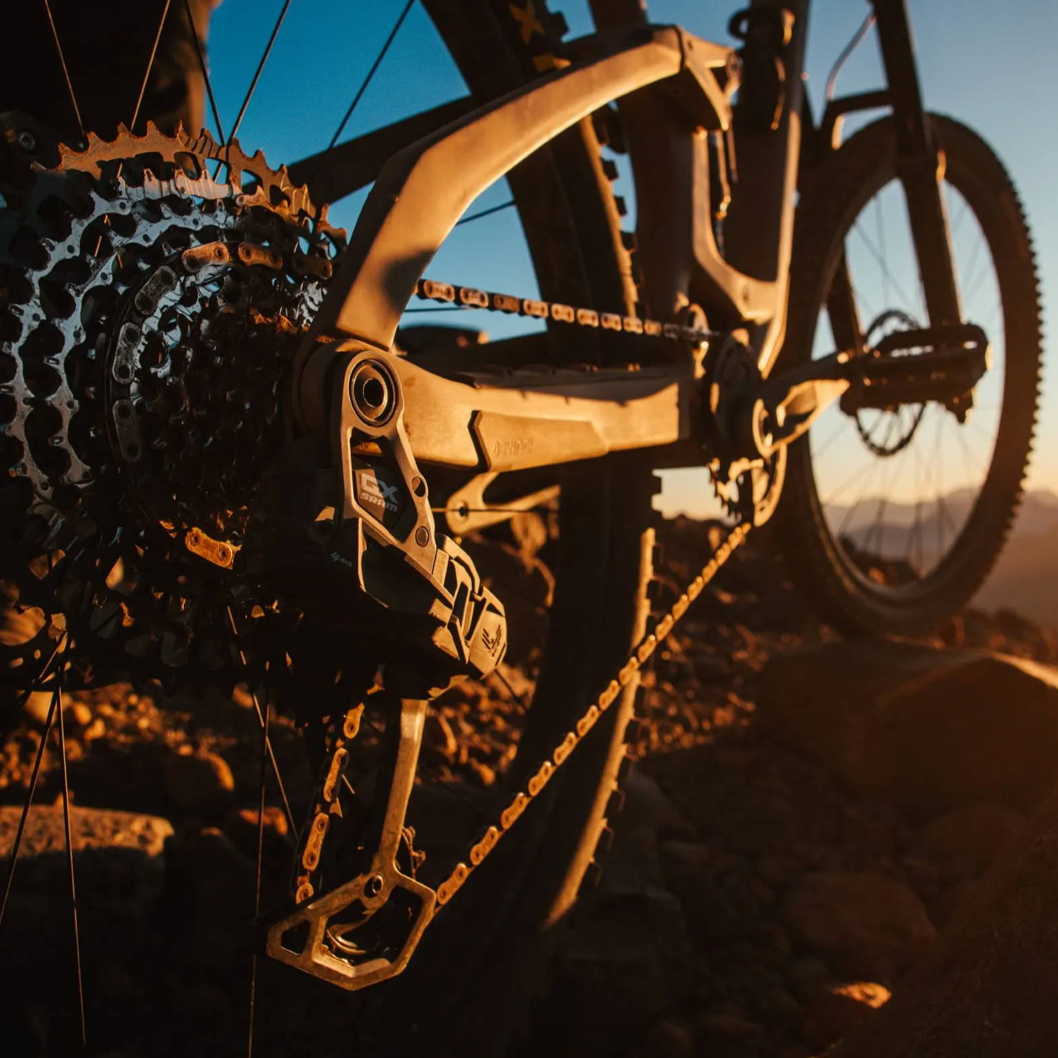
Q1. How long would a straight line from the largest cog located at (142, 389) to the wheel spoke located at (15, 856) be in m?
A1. Roughly 0.179 metres

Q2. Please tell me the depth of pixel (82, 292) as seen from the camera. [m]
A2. Roughly 0.444 metres

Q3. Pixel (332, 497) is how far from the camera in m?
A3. Roughly 0.408 metres

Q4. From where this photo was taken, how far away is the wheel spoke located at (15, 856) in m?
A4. Roughly 0.447 metres

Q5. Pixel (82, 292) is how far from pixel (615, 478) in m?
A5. Roughly 0.297 metres

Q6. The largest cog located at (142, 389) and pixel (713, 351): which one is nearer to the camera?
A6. The largest cog located at (142, 389)

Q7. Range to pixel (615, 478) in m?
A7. Roughly 0.651 metres

